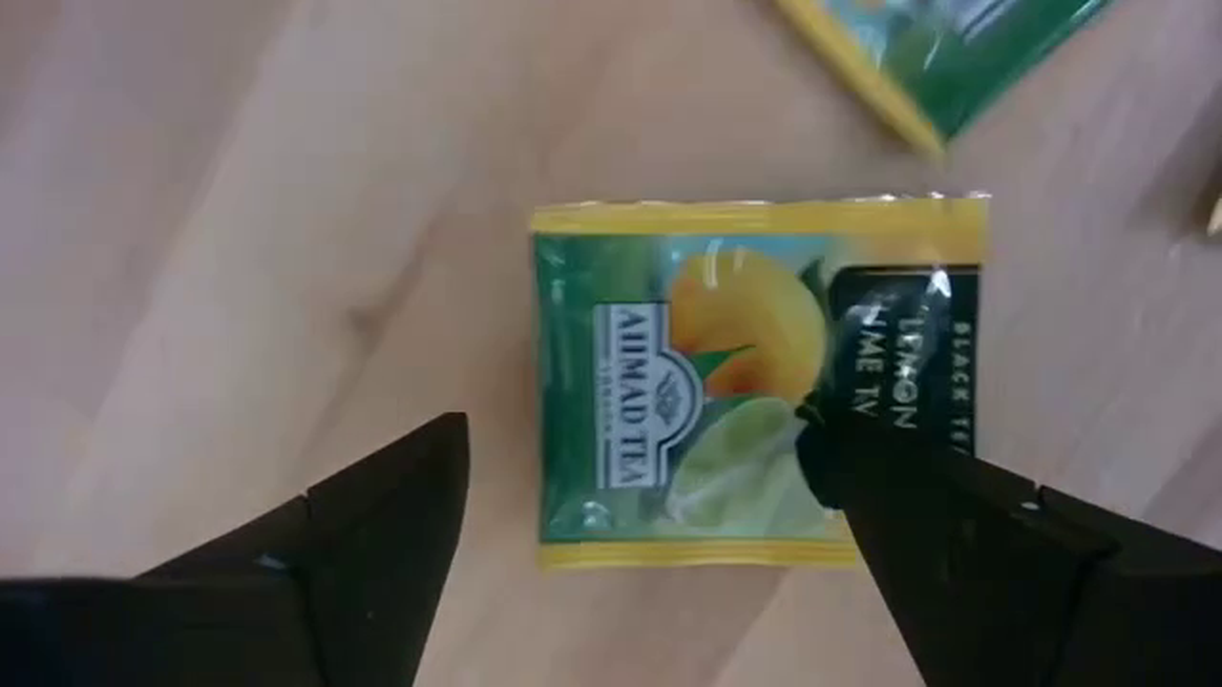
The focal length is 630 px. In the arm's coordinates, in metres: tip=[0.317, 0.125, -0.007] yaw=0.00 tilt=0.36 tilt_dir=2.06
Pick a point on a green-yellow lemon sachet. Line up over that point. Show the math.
Green-yellow lemon sachet: at (739, 313)
Spot straight below the gripper: (668, 448)
Error right in the picture ≈ 0.012 m
Error up in the picture ≈ 0.023 m
Picture right, in the arm's axes = (cos(yaw), sin(yaw)) = (cos(0.00), sin(0.00)) = (1.000, 0.000)
Picture up, in the arm's axes = (-sin(yaw), cos(yaw)) = (0.000, 1.000)
Move = error right · picture right + error up · picture up = 0.012 · (1.000, 0.000) + 0.023 · (0.000, 1.000) = (0.012, 0.023) m
New position = tip + move = (0.317, 0.125) + (0.012, 0.023) = (0.329, 0.148) m
Distance to move = √(0.012² + 0.023²) = 0.026 m
Lined up before the move (within 0.02 m)? 0.026 ≥ 0.02, so no
